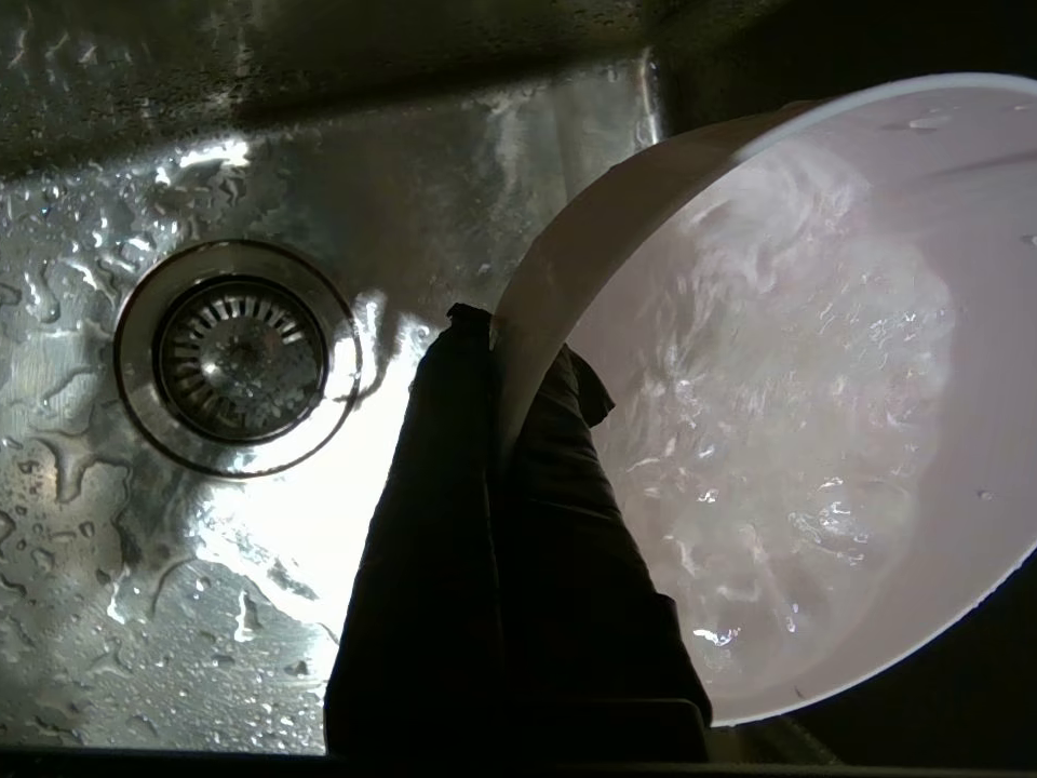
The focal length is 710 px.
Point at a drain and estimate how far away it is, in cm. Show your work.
Position in the image: (238, 347)
Edges: (116, 358), (359, 358)
Size in pixels = 359 − 116 = 243 px
Real size ≈ 11.8 cm
Depth = focal length × real size / size in pixels = 710 × 11.8 / 243 = 34.5 cm
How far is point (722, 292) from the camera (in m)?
0.15
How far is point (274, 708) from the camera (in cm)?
38.7
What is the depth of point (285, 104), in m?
0.32
